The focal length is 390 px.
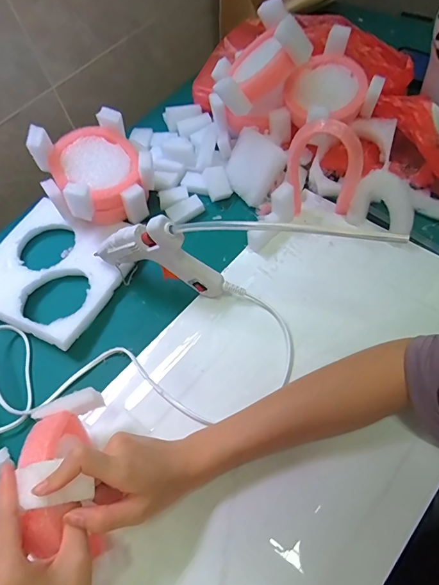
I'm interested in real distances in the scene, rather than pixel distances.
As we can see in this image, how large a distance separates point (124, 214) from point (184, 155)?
12.5 cm

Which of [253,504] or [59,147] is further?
[59,147]

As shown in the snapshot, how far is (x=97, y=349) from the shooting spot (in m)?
0.440

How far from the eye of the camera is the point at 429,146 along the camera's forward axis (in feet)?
1.481

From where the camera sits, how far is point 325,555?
0.307 metres

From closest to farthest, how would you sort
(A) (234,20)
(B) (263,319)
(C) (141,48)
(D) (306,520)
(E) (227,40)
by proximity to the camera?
(D) (306,520) < (B) (263,319) < (E) (227,40) < (C) (141,48) < (A) (234,20)

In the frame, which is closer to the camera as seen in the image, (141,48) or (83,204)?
(83,204)

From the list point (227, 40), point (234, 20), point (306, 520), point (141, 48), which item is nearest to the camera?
point (306, 520)

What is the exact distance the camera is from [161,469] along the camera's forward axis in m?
0.293

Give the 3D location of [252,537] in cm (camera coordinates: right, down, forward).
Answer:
(2.8, 20.9, 31.8)

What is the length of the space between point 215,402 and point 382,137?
15.15 inches

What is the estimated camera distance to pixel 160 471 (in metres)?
0.292

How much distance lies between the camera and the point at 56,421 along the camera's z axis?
0.316 metres

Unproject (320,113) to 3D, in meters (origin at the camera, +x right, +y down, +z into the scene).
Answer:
(0.115, -0.202, 0.447)

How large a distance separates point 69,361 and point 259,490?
0.248m

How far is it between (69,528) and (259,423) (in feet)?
0.534

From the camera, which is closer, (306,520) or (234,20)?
(306,520)

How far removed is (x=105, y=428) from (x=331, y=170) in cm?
41.6

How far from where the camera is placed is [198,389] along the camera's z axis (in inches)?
15.30

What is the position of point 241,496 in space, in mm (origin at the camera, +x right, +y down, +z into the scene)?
(20, 182, 335)

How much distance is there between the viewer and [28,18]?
58.6 centimetres

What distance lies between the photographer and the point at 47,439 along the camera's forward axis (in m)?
0.295

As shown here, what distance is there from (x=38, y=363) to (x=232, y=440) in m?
0.244
